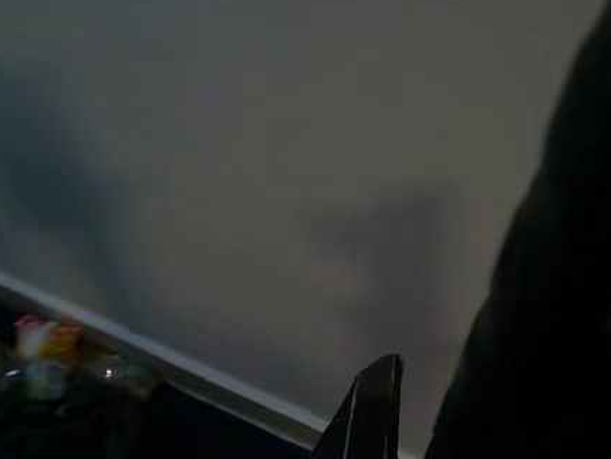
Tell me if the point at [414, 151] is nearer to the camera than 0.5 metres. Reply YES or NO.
YES
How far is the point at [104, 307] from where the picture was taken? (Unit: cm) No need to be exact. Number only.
71
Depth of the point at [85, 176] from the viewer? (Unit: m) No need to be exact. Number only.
0.48
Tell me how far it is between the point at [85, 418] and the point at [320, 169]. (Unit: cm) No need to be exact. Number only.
55
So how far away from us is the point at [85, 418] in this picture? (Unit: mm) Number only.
730
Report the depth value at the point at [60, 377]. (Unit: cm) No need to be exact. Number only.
76
